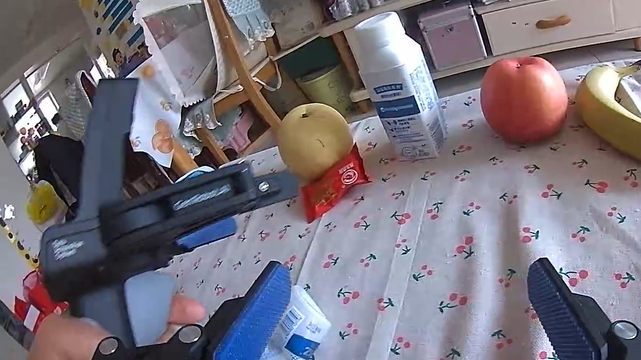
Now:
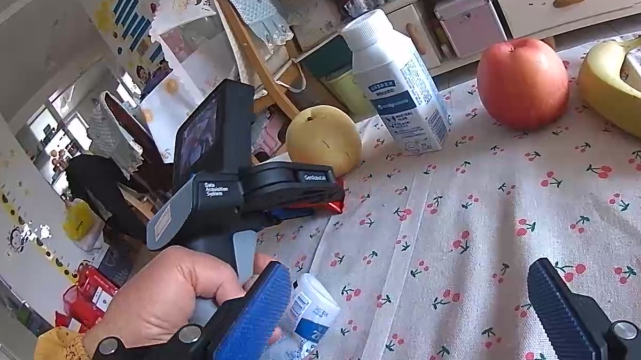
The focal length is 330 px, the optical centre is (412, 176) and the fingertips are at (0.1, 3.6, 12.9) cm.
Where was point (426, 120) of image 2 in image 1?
[427, 126]
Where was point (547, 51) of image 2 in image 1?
[551, 70]
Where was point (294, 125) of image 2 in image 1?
[287, 120]
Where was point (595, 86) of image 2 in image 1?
[593, 107]
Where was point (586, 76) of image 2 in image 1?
[584, 97]
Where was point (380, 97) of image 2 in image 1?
[384, 100]
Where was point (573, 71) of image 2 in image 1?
[569, 91]
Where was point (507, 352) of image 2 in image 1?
[520, 352]
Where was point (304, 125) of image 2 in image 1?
[299, 122]
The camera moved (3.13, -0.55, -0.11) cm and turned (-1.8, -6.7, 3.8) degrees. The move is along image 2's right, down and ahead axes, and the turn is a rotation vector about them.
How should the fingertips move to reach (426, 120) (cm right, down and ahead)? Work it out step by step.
Same point in image 1: (427, 126)
Lens distortion: small
Corrected for the turn = (427, 126) rotated by (1.8, 6.7, -3.8) degrees = (462, 112)
Parallax in x = 462 - 426 = 36 px
Pixels from centre = 462 - 412 = 50 px
Depth = (focal length * move right - pixels from centre * move ahead) / parallax = (330 * 3.13 - 50 * (-0.11)) / 36 = (1032.9 - (-5.5)) / 36 = 1038.4 / 36 = 28.8 cm
Right of the camera = (x - centre x) * depth / focal length = (426 - 412) * 28.8 / 330 = 1.2 cm
Down from the camera = (y - centre y) * depth / focal length = (120 - 176) * 28.8 / 330 = -4.9 cm
Offset = (right, down, depth) - fingertips = (1.2, -4.9, 28.8) - (0.1, 3.6, 12.9) = (1.1, -8.5, 15.9) cm
Between the fingers? no
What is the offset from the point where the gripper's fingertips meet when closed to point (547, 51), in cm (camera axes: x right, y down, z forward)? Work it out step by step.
Same point in image 1: (551, 70)
Lens distortion: significant, but it mostly cancels in the depth
Corrected for the turn = (551, 70) rotated by (1.8, 6.7, -3.8) degrees = (593, 41)
Parallax in x = 593 - 547 = 46 px
Pixels from centre = 593 - 412 = 181 px
Depth = (focal length * move right - pixels from centre * move ahead) / parallax = (330 * 3.13 - 181 * (-0.11)) / 46 = (1032.9 - (-19.91)) / 46 = 1052.81 / 46 = 22.9 cm
Right of the camera ~ 10.5 cm
Down from the camera ~ -9.7 cm
Offset = (right, down, depth) - fingertips = (10.5, -9.7, 22.9) - (0.1, 3.6, 12.9) = (10.4, -13.3, 10.0) cm
Between the fingers? no
